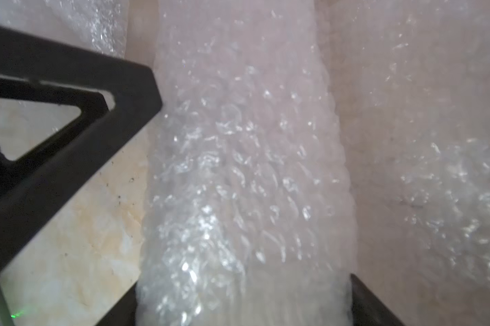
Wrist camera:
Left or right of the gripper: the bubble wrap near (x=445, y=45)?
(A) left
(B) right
B
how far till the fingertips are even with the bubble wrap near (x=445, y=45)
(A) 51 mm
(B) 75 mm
B
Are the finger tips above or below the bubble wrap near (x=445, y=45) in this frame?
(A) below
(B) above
A
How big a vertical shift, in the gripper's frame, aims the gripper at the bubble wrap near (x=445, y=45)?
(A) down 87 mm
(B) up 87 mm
B
